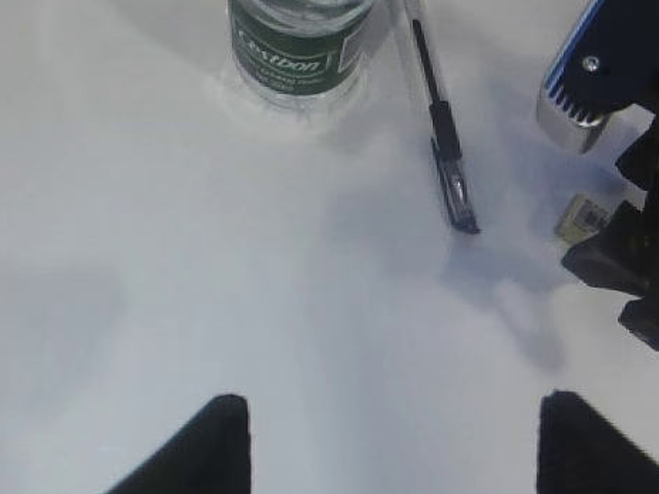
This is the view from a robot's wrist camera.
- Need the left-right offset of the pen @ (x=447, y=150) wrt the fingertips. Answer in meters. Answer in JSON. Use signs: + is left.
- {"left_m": -0.028}
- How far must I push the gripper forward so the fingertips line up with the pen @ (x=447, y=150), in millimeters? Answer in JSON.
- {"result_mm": 238}
